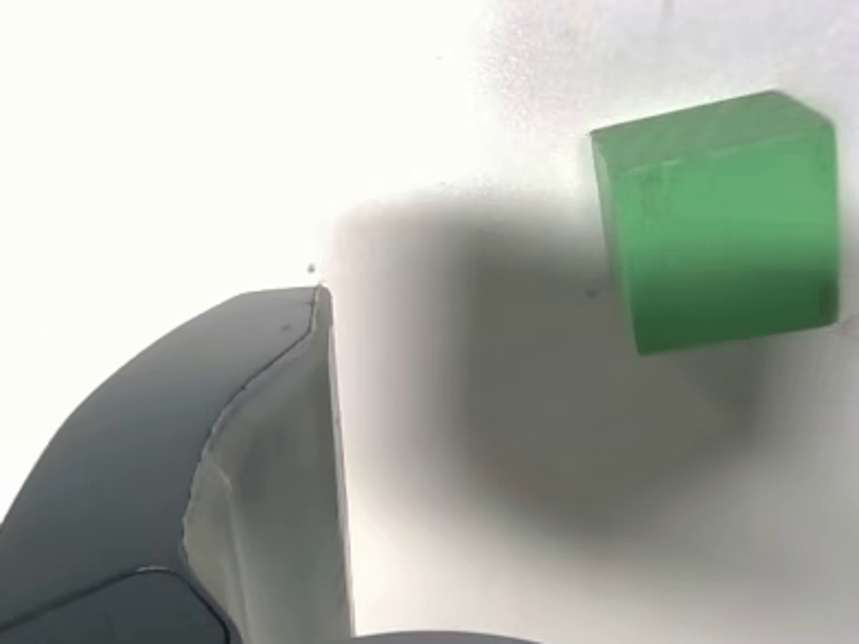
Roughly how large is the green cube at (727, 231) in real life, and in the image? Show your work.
Physical span ≈ 5.1 cm
Edges: (708, 105), (743, 337)
Span in pixels = sqrt((743 - 708)^2 + (337 - 105)^2) = 235 px
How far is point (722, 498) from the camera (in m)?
0.232
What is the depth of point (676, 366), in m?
0.217
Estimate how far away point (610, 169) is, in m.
0.167
